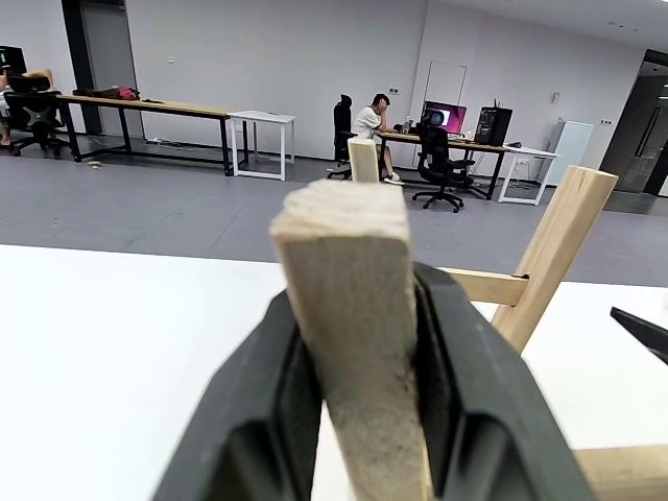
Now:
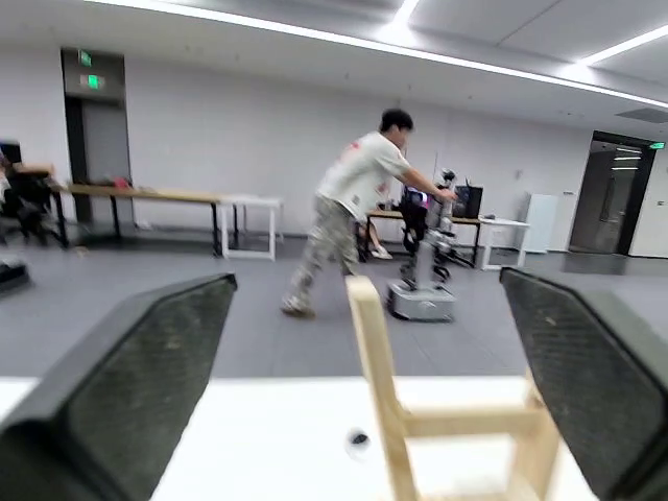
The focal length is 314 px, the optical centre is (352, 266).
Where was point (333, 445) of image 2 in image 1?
hidden
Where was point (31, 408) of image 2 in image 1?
on the gripper
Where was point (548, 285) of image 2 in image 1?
on the gripper
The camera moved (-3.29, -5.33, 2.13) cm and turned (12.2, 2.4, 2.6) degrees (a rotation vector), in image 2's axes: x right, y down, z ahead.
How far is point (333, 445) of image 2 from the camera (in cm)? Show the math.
In image 1: hidden, so can't triangulate
Depth by eye ≈ 36.7 cm
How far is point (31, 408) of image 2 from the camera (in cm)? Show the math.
In image 1: it moves with the camera, so can't triangulate
Depth by eye ≈ 4.3 cm
